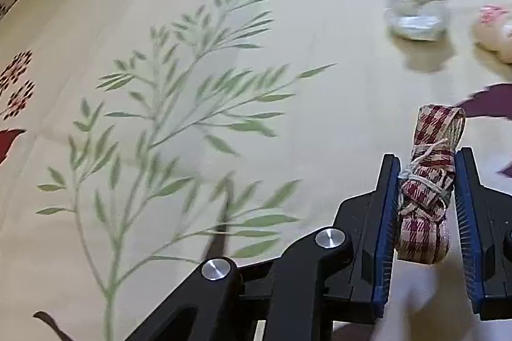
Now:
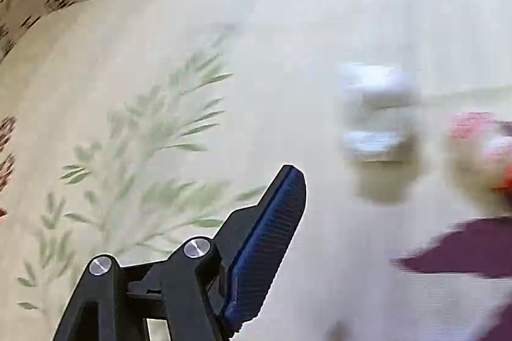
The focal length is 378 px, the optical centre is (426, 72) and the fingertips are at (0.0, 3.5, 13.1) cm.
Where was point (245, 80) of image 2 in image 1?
out of view
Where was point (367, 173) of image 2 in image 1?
[412, 52]
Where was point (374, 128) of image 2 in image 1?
[422, 14]
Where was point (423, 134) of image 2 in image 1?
[452, 27]
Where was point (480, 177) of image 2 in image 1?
[500, 54]
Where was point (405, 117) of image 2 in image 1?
[443, 9]
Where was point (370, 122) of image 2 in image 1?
[416, 11]
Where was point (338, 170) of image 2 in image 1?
[388, 51]
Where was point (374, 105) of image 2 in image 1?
[420, 0]
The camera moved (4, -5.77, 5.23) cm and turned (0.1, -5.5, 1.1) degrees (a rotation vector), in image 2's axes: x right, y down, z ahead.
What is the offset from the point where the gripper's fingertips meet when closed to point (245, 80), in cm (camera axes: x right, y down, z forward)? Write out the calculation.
Match in image 1: out of view, so can't triangulate
Estimated depth ≈ 21.9 cm
Right of the camera ≈ -11.4 cm
Down from the camera ≈ 0.5 cm
Offset = (right, down, depth) - fingertips = (-11.4, 0.5, 21.9) - (0.0, 3.5, 13.1) = (-11.4, -3.0, 8.8) cm
Between the fingers? no
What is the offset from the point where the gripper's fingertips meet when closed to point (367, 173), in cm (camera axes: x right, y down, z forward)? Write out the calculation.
Match in image 1: (412, 52)
Lens distortion: small
With the camera's turn undone = (412, 52) rotated by (-0.1, 5.5, -1.1) degrees = (448, 53)
Shift in y = 53 - 173 = -120 px
Pixels from centre = 53 - 72 = -19 px
Depth = (focal length · move down - pixels from centre · move ahead) / shift = (378 · (-5.77) - (-19) · 5.23) / (-120) = (-2181.06 - (-99.37)) / (-120) = -2081.69 / (-120) = 17.3 cm
Right of the camera ≈ -2.8 cm
Down from the camera ≈ 4.8 cm
Offset = (right, down, depth) - fingertips = (-2.8, 4.8, 17.3) - (0.0, 3.5, 13.1) = (-2.8, 1.3, 4.2) cm
Between the fingers? no
